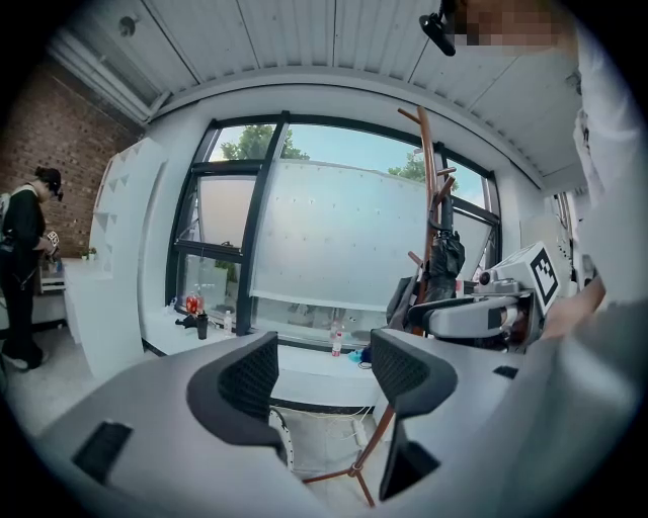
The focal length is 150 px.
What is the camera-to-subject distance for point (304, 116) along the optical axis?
4.072 ft

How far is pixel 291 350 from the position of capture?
1087mm

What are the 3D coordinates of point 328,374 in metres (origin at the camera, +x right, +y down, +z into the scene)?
(0.025, 0.765, 0.852)

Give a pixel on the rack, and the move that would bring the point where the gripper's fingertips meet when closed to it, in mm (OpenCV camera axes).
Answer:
(430, 177), offset (288, -278, 237)

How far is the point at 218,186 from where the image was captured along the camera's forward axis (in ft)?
4.171

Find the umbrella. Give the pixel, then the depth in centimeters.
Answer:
[441, 265], 27.4 centimeters

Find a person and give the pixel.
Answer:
(21,263)

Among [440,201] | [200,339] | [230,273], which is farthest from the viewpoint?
[230,273]

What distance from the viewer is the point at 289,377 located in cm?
79.0

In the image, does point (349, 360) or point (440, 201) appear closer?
point (440, 201)

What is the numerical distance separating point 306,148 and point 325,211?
69.1cm

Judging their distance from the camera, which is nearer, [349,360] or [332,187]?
[349,360]

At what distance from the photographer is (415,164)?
1.271 metres

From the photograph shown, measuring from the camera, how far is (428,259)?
33.7cm

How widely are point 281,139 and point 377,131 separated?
0.954 meters

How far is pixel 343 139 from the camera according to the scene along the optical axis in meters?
1.270

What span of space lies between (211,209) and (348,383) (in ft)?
6.140

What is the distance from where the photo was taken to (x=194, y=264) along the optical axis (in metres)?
1.255

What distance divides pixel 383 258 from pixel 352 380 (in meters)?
0.936

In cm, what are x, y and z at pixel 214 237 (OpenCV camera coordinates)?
(-107.1, -20.1, 128.5)
